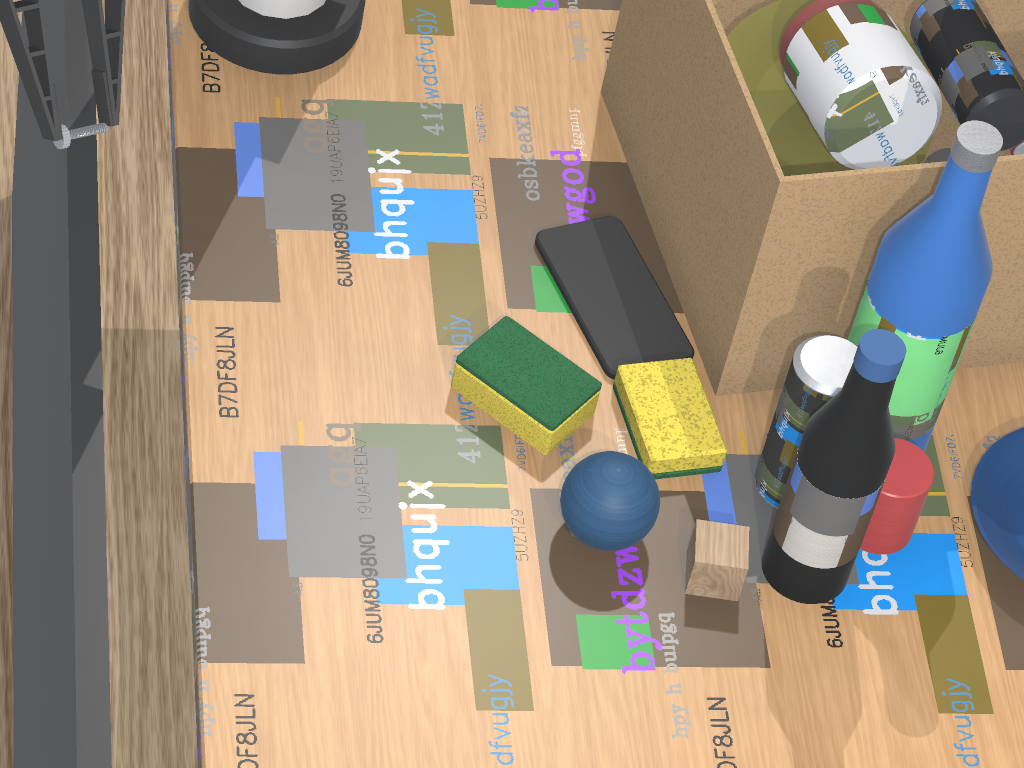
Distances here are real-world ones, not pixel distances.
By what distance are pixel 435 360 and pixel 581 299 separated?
0.396ft

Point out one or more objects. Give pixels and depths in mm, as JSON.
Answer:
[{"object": "cube", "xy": [717, 560], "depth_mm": 2281}, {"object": "ball", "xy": [610, 501], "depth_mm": 2270}]

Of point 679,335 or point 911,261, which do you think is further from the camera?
point 679,335

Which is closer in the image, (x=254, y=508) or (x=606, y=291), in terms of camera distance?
(x=254, y=508)

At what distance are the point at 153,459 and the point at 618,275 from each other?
0.969 metres

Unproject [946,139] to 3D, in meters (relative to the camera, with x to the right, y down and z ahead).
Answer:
(0.330, -0.185, 2.618)

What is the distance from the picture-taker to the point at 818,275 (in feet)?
7.691

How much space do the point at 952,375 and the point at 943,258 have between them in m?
0.125

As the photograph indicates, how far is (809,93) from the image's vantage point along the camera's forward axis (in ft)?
7.875

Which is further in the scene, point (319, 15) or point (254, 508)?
point (319, 15)

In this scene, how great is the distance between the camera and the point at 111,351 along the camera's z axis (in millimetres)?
3409

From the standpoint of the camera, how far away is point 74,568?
2.088 metres

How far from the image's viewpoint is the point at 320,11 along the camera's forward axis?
256.1 centimetres

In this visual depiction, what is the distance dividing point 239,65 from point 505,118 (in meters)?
0.201

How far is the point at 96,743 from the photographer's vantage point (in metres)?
2.010

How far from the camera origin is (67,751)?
211.4cm

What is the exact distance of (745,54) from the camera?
8.149ft

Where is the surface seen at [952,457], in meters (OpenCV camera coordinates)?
(0.308, 0.051, 2.418)
